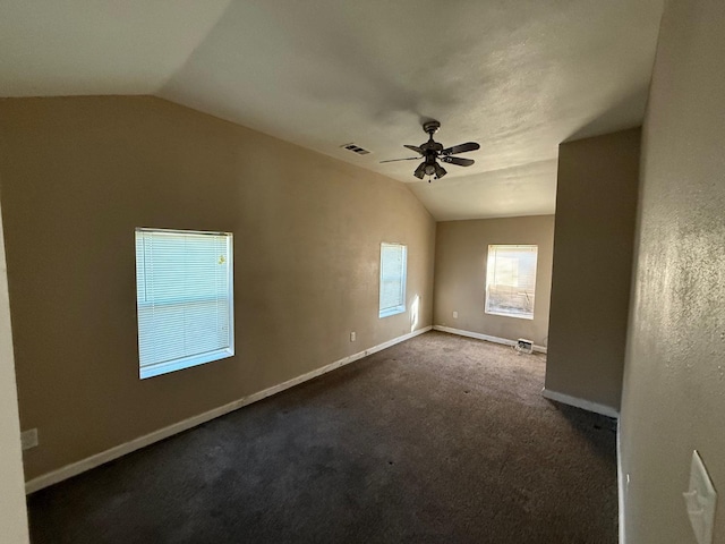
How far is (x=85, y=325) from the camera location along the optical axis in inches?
84.5

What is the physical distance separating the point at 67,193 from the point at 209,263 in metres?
1.08

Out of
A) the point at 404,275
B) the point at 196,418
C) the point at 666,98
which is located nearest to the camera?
the point at 666,98

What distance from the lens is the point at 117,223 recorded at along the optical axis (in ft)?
7.35

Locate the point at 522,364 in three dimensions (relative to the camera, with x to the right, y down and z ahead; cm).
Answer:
(230, 133, 444)

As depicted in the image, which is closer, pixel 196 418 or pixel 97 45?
pixel 97 45

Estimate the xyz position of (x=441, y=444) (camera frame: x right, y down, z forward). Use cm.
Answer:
(64, 141, 253)

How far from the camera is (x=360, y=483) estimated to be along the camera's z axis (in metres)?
2.09

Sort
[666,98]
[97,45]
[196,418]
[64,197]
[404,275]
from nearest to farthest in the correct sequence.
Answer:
[666,98] < [97,45] < [64,197] < [196,418] < [404,275]

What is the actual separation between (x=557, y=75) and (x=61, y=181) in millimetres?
3365

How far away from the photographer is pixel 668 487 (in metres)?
0.80

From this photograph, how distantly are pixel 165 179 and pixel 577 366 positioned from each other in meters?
4.24

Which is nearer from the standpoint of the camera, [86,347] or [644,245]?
[644,245]

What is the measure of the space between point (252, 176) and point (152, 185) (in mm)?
890

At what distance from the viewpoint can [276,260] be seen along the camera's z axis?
131 inches

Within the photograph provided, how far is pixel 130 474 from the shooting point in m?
2.14

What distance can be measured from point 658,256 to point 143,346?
325cm

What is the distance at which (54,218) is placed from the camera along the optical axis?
1.99 metres

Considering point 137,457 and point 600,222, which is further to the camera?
point 600,222

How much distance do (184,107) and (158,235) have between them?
108 centimetres

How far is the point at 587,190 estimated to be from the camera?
3.12 metres

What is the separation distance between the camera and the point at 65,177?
2018 mm

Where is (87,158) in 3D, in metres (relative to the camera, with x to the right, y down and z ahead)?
(-1.87, -0.77, 2.10)
